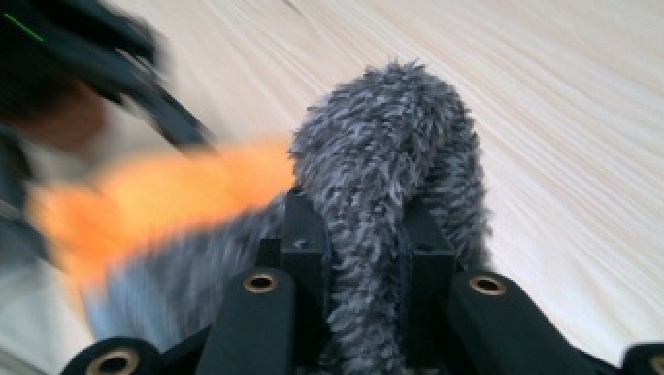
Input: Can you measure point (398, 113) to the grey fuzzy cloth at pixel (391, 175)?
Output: Roughly 0.6 inches.
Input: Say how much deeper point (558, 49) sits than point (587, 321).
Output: Roughly 5.0 inches.
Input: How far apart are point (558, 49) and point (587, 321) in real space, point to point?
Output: Roughly 8.6 inches.
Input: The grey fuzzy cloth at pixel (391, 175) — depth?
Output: Roughly 3.3 inches.
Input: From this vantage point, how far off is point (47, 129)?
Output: Roughly 8.0 inches.
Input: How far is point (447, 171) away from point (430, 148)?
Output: Roughly 0.3 inches.
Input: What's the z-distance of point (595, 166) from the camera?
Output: Roughly 10.3 inches.
